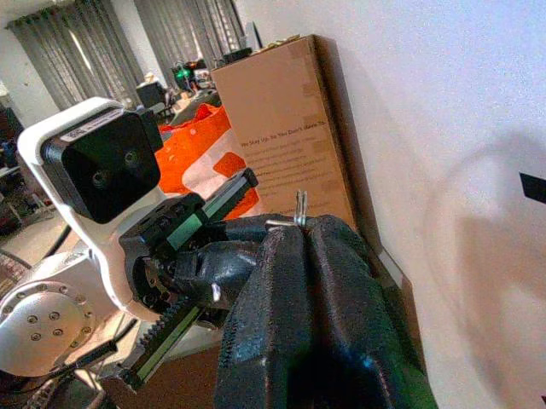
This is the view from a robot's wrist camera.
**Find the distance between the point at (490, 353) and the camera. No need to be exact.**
around 15 inches

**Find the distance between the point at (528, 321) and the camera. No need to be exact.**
around 11 inches

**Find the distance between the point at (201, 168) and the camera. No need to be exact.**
around 27 inches

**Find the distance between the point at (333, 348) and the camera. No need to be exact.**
around 2 inches

